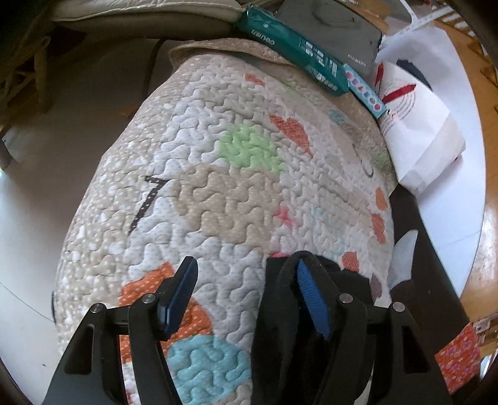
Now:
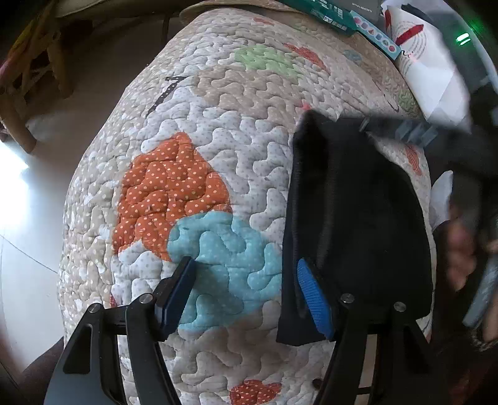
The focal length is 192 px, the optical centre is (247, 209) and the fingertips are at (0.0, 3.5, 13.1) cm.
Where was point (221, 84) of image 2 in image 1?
[203, 196]
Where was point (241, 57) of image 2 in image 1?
[225, 149]
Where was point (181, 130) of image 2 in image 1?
[166, 259]
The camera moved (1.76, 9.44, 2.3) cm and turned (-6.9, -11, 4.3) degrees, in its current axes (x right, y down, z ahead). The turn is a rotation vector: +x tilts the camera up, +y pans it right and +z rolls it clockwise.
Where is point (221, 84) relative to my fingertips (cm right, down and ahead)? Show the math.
In image 1: (203, 196)
Lens distortion: too large to triangulate
Estimated depth ~ 16.4 cm
Right of the camera ~ -2.7 cm
Down from the camera ~ -12.8 cm
From the fingertips = (right, down, depth) - fingertips = (-2.7, -12.8, 16.4) - (0.0, 3.5, 13.1) = (-2.7, -16.3, 3.3) cm
Between the fingers? no
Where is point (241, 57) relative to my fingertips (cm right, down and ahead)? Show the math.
In image 1: (225, 149)
Lens distortion: too large to triangulate
Estimated depth ~ 18.5 cm
Right of the camera ~ -0.8 cm
Down from the camera ~ -19.0 cm
From the fingertips = (right, down, depth) - fingertips = (-0.8, -19.0, 18.5) - (0.0, 3.5, 13.1) = (-0.8, -22.5, 5.4) cm
Between the fingers? no
